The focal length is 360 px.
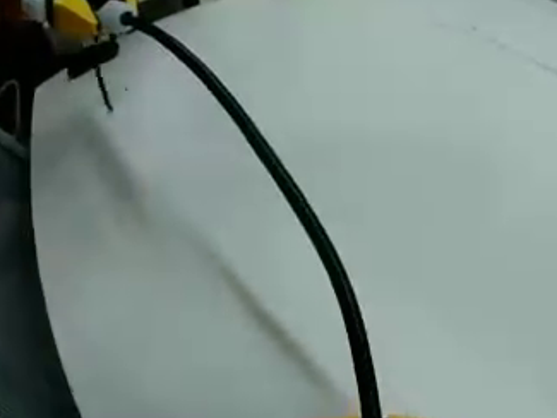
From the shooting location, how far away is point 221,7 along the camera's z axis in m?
0.655

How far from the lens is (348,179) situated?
0.243m

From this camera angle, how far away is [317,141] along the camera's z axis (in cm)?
27.8

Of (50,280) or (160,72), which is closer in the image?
(50,280)

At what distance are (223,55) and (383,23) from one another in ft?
0.780

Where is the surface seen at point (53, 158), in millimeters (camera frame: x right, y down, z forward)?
(-249, -59, 342)

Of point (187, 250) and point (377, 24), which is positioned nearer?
point (187, 250)

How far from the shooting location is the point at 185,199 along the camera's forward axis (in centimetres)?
25.3

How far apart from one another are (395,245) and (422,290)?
0.108 feet

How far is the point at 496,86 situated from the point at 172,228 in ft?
1.116

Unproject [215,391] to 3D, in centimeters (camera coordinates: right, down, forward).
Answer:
(-3.4, 8.5, 15.7)

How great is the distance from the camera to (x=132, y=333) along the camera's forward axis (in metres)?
0.186

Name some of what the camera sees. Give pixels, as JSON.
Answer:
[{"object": "cable", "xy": [302, 208]}]

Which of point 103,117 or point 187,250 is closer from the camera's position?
point 187,250

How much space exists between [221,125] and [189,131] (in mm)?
31

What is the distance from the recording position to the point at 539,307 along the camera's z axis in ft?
0.504

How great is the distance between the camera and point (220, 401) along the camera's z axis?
0.153m

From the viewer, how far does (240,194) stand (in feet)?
0.813
